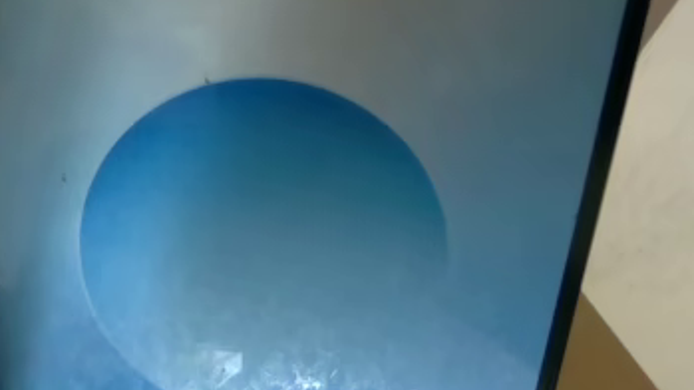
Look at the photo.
depth reading for pixel [398, 148] ... 7.4 cm
depth at pixel [679, 48] ... 54.6 cm
pixel [557, 164] camera depth ... 7.6 cm
pixel [22, 223] range from camera ... 7.4 cm
